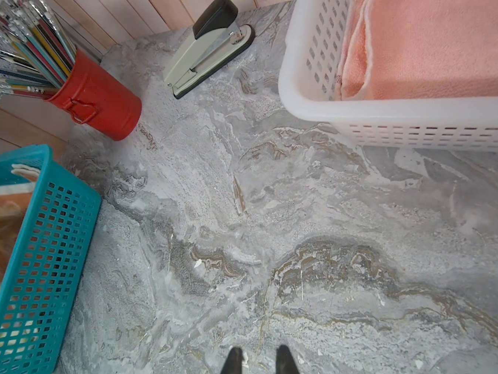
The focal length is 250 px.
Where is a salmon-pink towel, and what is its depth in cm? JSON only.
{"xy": [419, 48], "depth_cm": 21.3}
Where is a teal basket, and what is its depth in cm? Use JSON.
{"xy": [17, 358], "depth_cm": 33.7}
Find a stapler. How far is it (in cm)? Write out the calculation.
Location: (217, 40)
Edge pixels: (163, 75), (234, 20)
Size in pixels = sqrt((234 - 163)**2 + (75 - 20)**2) = 90 px
Real size ~ 13.1 cm
Distance = focal length * real size / size in pixels = 250 * 13.1 / 90 = 36.4 cm
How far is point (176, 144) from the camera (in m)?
0.39
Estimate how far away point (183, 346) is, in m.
0.29
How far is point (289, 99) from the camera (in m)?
0.18
